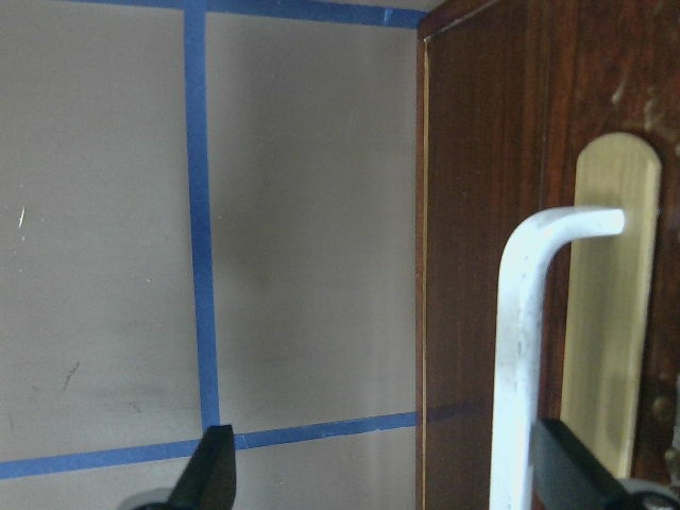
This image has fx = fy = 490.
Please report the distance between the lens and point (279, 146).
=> around 26.7 centimeters
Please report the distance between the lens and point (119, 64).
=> around 24.1 centimeters
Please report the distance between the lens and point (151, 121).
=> around 24.9 centimeters
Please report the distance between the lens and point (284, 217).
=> around 27.5 centimeters
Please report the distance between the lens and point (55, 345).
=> around 25.7 centimeters
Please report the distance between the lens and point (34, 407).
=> around 26.0 centimeters
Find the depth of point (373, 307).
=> around 29.9 centimeters
